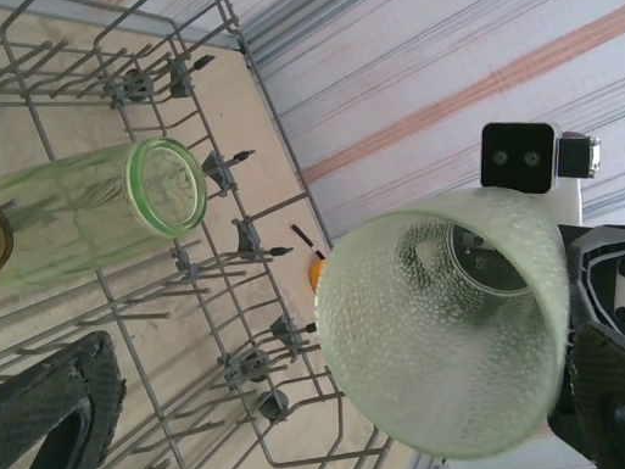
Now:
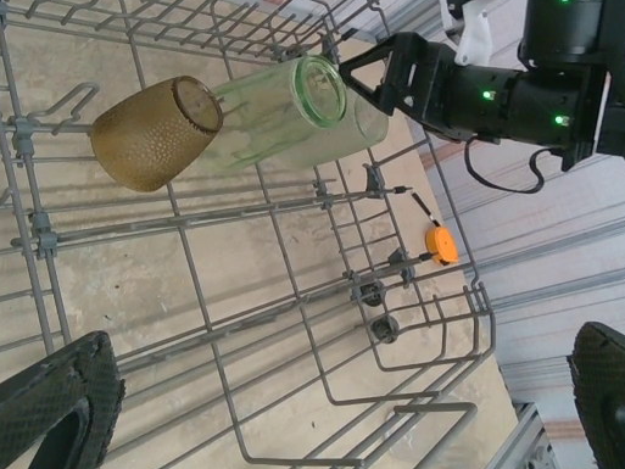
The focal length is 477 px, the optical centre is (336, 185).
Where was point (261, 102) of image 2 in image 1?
[75, 205]
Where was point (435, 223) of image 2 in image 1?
[319, 255]
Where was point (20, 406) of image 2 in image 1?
on the gripper
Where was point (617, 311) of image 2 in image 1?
hidden
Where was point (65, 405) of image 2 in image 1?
on the gripper
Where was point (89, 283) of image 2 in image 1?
out of view
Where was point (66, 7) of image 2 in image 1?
out of view
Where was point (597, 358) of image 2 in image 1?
on the gripper
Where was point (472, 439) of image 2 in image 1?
out of view
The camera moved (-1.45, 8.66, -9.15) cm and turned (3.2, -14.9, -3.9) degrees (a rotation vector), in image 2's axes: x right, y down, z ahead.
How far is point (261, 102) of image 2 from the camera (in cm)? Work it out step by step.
Same point in image 1: (75, 205)
Lens distortion: small
With the camera's turn undone = (75, 205) rotated by (-3.2, 14.9, 3.9) degrees = (217, 216)
Parallax in y = 216 − 102 = 114 px
Pixels from centre = 216 − 185 = 31 px
Depth = (focal length × move down − pixels from centre × move ahead) ÷ parallax = (477 × 8.66 − 31 × (-9.15)) ÷ 114 = (4130.82 − (-283.65)) ÷ 114 = 4414.47 ÷ 114 = 38.7 cm
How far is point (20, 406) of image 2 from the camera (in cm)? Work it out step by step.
Same point in image 1: it moves with the camera, so can't triangulate
Depth by eye ≈ 6.8 cm
